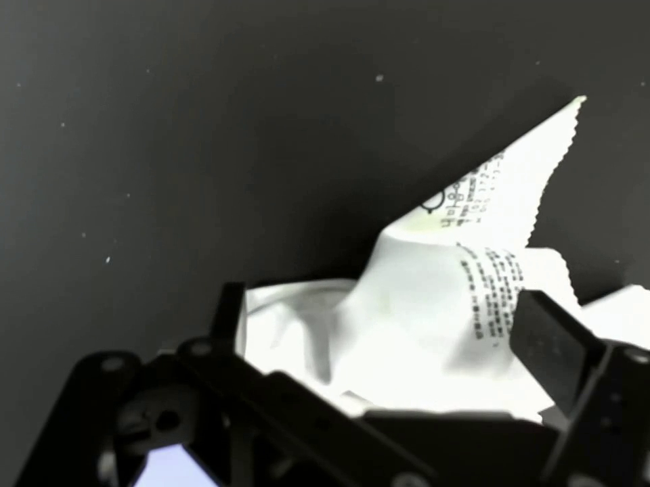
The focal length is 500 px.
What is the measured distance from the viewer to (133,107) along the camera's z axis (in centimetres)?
16.7

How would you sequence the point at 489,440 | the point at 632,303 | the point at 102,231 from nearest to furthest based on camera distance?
the point at 489,440
the point at 102,231
the point at 632,303

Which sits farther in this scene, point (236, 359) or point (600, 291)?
point (600, 291)

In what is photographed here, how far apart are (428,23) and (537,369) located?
0.377 ft

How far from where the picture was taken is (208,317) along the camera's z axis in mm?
206

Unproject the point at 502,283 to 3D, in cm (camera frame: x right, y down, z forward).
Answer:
(6.1, 1.4, 17.5)

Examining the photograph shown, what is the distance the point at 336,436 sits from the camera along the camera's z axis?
0.081 meters

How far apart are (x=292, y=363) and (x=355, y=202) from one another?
70mm

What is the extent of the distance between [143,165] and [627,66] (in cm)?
17.5

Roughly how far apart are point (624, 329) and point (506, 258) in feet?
0.244

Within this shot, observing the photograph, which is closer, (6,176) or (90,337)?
(6,176)

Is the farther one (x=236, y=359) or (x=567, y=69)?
(x=567, y=69)

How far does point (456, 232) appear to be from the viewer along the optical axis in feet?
0.651

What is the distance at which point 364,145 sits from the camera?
7.20 inches

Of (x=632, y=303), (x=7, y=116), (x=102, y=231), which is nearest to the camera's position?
(x=7, y=116)

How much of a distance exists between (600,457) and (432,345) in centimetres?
9.6

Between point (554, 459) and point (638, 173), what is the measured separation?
0.531ft

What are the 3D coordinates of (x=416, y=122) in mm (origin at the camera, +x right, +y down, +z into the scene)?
(32, -44, 182)

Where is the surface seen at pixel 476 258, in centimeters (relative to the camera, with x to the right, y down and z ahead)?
(5.3, 0.5, 17.9)

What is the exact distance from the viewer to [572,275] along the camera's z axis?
218 mm

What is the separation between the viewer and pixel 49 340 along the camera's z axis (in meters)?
0.201

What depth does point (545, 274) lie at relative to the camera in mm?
188

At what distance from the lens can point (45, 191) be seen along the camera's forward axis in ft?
0.575
